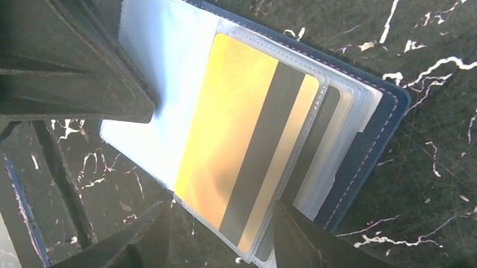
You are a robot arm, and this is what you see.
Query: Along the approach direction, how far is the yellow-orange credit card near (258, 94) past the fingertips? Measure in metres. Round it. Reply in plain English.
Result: Along the tool axis, the yellow-orange credit card near (258, 94) sits beyond the tool tip by 0.03 metres.
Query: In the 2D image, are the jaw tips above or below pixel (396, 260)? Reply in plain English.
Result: In the 2D image, the jaw tips are above pixel (396, 260).
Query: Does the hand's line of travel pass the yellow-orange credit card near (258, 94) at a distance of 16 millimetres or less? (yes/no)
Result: no
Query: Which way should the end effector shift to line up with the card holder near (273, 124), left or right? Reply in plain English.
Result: With the gripper as reference, the card holder near (273, 124) sits to the right.
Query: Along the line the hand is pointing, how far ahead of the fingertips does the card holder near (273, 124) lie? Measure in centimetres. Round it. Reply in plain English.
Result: To be level with the card holder near (273, 124), the gripper must still advance 2 centimetres.
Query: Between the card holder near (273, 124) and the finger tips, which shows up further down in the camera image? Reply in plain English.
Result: In the camera image, the finger tips appear further down.
